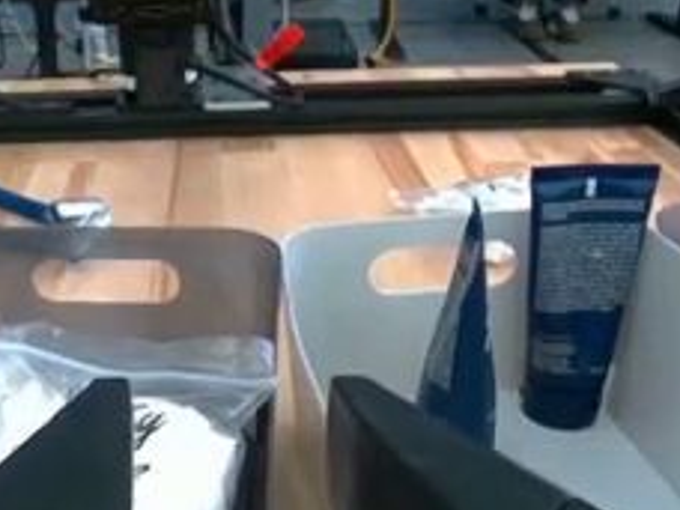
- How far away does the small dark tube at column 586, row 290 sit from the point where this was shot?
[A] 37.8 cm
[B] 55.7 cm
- [A] 37.8 cm
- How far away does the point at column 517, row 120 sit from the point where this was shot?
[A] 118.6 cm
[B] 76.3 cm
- [B] 76.3 cm
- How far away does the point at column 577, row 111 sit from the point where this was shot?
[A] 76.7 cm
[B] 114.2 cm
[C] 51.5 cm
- [A] 76.7 cm
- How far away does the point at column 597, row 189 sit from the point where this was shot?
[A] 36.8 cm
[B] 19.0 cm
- [A] 36.8 cm
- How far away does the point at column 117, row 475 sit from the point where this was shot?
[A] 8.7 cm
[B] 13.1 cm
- [A] 8.7 cm
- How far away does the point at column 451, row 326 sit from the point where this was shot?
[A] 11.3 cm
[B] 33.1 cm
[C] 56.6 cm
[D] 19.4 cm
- [B] 33.1 cm
